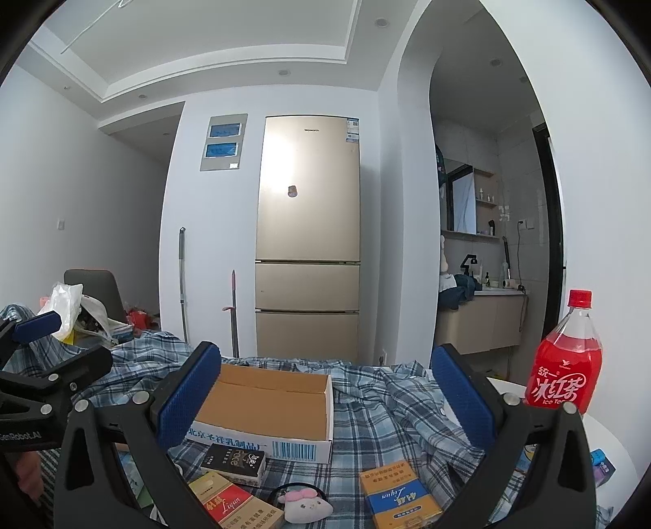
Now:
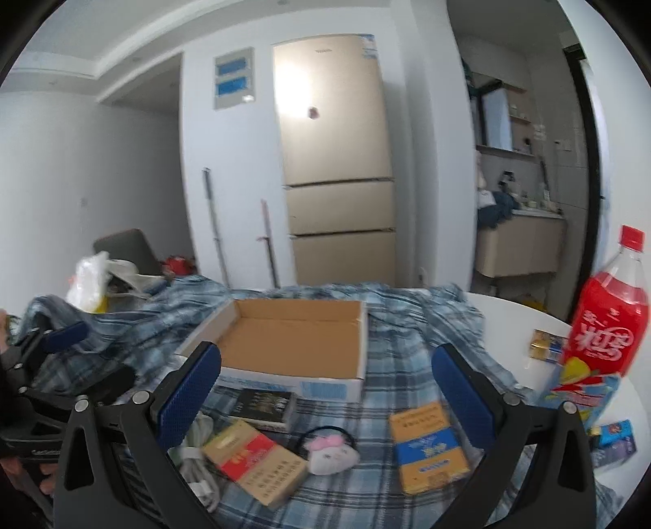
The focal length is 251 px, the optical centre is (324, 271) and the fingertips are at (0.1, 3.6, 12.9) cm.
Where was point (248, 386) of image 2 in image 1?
[218, 442]
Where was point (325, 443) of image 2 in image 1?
[299, 495]
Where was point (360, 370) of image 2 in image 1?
[330, 433]
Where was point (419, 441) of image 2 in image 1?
[390, 493]
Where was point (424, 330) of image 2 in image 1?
[387, 401]
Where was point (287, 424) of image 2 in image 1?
[258, 479]
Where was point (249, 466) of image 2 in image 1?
[225, 513]
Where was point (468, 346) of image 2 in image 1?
[430, 413]
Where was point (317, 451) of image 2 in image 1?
[292, 502]
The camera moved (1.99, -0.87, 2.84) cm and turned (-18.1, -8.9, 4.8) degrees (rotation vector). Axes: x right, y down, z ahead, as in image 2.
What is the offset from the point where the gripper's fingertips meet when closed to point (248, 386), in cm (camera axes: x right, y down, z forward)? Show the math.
In image 1: (218, 442)
Lens distortion: too large to triangulate
Depth ≈ 26.6 cm
Right of the camera ≈ -9.1 cm
Down from the camera ≈ 13.7 cm
From the fingertips = (right, down, depth) - fingertips = (-9.1, 13.7, 26.6) - (0.1, 3.6, 12.9) = (-9.2, 10.1, 13.7) cm
Between the fingers? no
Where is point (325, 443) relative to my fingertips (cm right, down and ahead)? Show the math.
In image 1: (299, 495)
Lens distortion: too large to triangulate
Depth ≈ 17.9 cm
Right of the camera ≈ 0.1 cm
Down from the camera ≈ 14.8 cm
From the fingertips = (right, down, depth) - fingertips = (0.1, 14.8, 17.9) - (0.1, 3.6, 12.9) = (0.0, 11.2, 5.0) cm
Between the fingers? no
